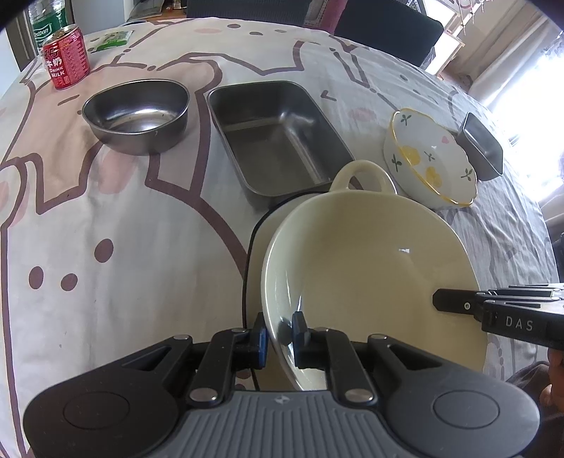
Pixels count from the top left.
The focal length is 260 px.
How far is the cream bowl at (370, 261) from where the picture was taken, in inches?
About 8 in.
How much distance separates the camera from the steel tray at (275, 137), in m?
0.27 m or so.
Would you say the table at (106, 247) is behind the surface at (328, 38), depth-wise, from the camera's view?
no
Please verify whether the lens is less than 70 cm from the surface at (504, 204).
yes
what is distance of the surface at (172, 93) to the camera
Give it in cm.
Roughly 22 cm.
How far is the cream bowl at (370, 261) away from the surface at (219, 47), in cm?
Best guess: 39 cm.
